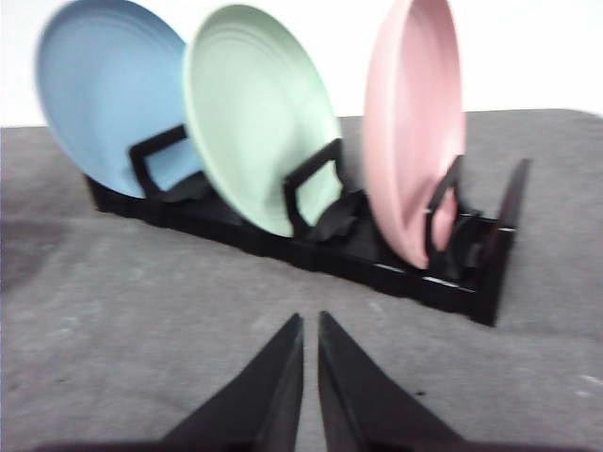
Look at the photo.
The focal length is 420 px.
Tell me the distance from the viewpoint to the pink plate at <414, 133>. Approximately 34.7 cm
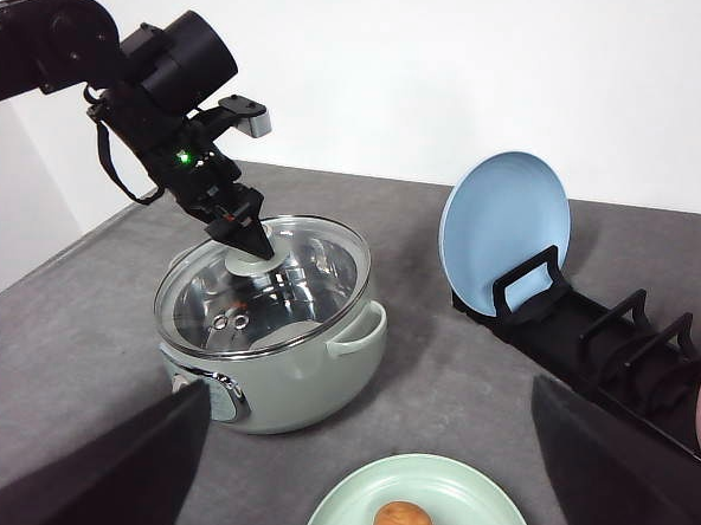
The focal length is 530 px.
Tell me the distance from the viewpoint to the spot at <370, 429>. Approximately 57.7 cm
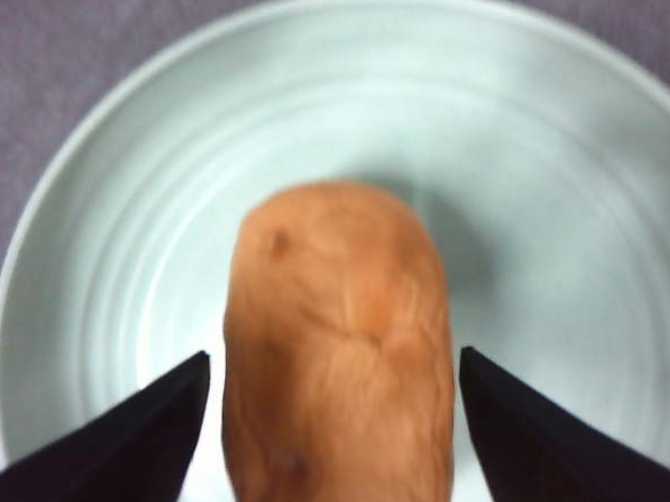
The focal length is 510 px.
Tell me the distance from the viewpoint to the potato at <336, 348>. Approximately 9.8 cm
